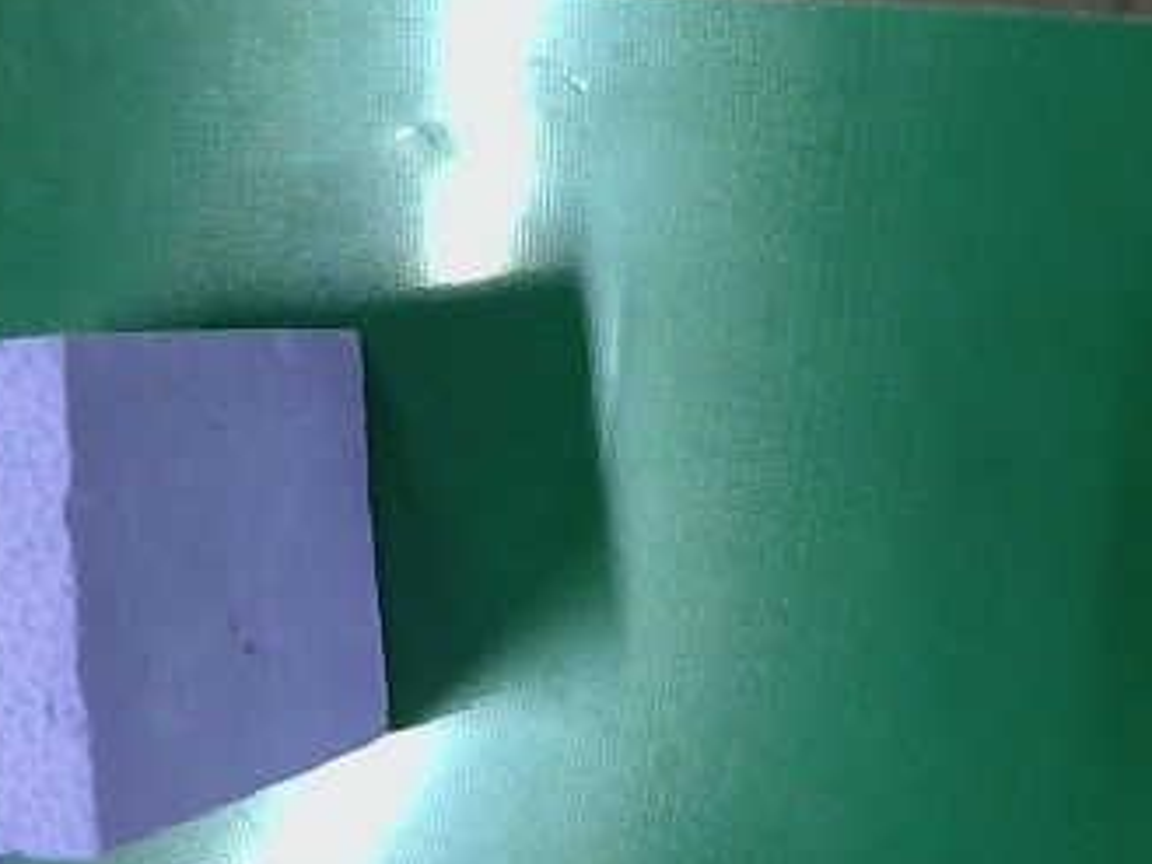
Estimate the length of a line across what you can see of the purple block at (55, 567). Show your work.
Real size ≈ 5.8 cm
Edges: (44, 336), (69, 857)
Size in pixels = √((69 - 44)² + (857 - 336)²) = 522 px
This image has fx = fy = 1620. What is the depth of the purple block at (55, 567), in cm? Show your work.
Depth = focal length · real size / size in pixels = 1620 · 5.8 / 522 = 18.0 cm
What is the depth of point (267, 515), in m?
0.212
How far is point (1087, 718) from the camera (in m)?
0.192
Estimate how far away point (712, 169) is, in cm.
20.8
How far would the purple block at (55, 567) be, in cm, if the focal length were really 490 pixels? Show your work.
Depth = focal length · real size / size in pixels = 490 · 5.8 / 522 = 5.4 cm
